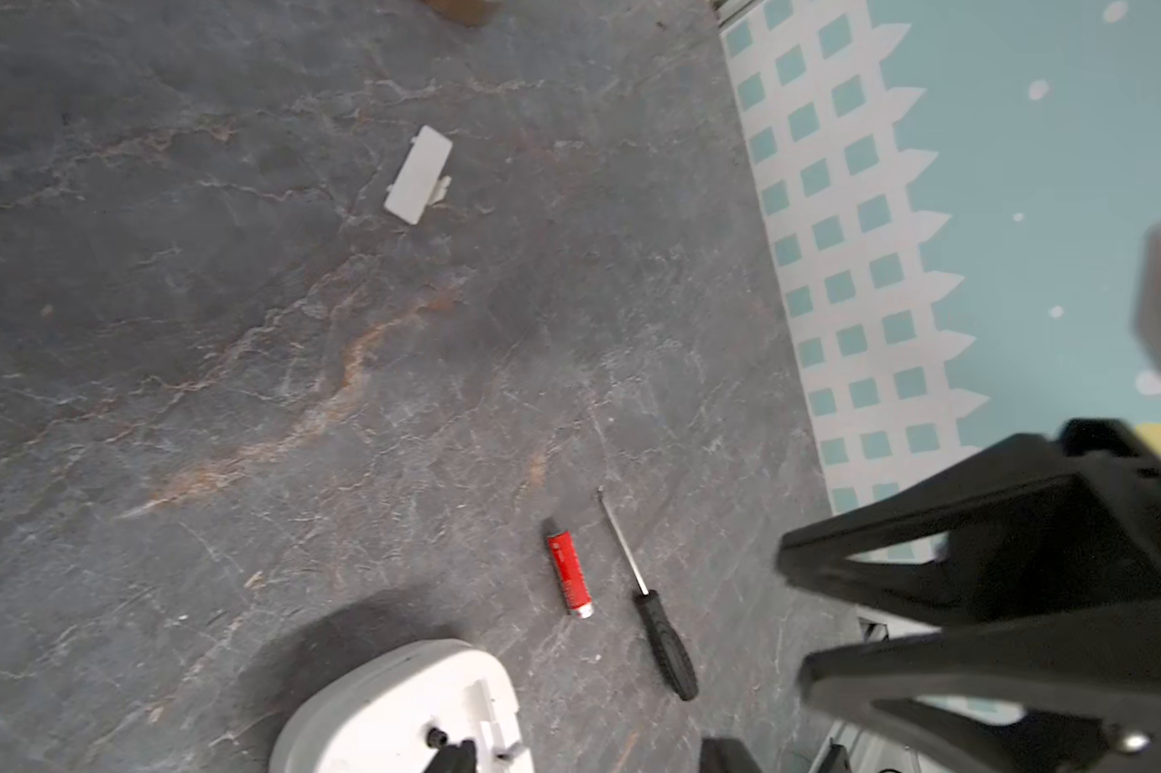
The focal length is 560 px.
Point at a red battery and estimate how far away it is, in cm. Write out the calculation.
Position in the image: (564, 552)
Edge pixels: (557, 533), (583, 617)
Span in the image = sqrt((583 - 557)**2 + (617 - 533)**2) = 88 px
True span ~ 4.7 cm
Depth = focal length * true span / span in the image = 560 * 4.7 / 88 = 29.9 cm
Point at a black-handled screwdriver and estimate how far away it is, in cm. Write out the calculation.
Position in the image: (669, 651)
Edge pixels: (597, 489), (691, 699)
Span in the image = sqrt((691 - 597)**2 + (699 - 489)**2) = 230 px
True span ~ 14.4 cm
Depth = focal length * true span / span in the image = 560 * 14.4 / 230 = 35.1 cm
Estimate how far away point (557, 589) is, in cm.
32.2
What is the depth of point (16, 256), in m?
0.176
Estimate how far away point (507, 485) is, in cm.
30.6
